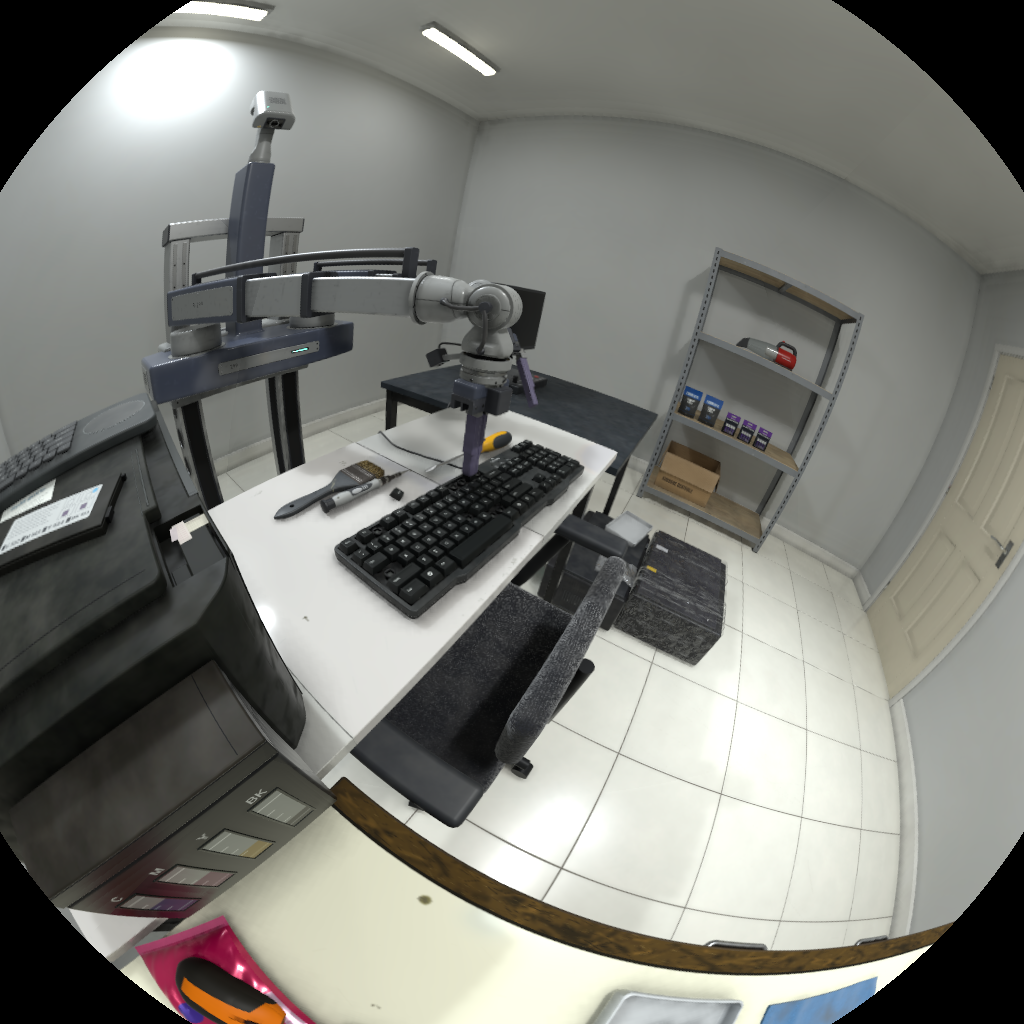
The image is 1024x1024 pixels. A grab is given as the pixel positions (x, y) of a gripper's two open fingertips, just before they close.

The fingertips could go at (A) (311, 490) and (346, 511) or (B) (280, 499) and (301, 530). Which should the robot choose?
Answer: A

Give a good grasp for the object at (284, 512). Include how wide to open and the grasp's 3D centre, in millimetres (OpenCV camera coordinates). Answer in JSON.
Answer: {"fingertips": [[320, 485], [356, 507]], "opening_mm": 87, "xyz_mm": [-251, -23, 482]}

